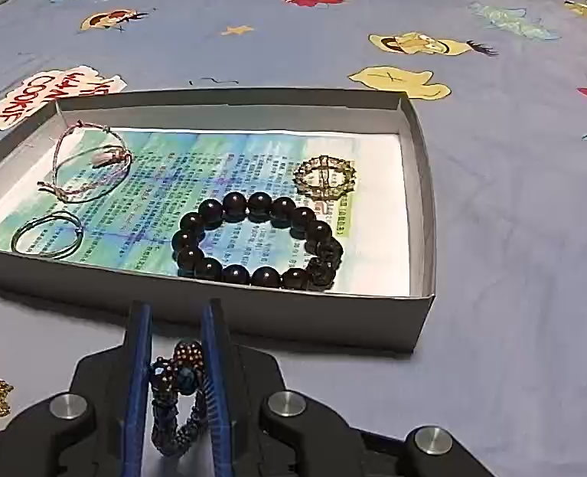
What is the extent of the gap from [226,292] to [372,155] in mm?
169

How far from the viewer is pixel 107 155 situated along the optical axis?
0.336m

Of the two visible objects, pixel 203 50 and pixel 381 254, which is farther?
pixel 203 50

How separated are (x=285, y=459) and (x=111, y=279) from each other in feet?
0.487

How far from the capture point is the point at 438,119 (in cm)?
36.7

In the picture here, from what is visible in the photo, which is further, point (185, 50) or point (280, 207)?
point (185, 50)

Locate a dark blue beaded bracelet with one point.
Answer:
[177, 402]

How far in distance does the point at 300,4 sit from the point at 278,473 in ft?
2.397

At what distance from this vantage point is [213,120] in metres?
0.349

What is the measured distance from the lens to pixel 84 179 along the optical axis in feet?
1.023

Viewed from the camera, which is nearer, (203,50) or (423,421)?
(423,421)

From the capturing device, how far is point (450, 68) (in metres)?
0.459

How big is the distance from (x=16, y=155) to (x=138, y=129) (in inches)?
4.04

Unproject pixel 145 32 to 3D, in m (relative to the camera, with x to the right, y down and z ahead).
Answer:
(-0.199, -0.290, 0.593)

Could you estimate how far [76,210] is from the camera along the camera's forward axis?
28.3 centimetres

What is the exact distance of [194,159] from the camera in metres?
0.326

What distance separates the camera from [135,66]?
0.490 m

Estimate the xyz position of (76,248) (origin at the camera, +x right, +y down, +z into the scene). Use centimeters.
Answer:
(-12.6, 0.7, 25.5)
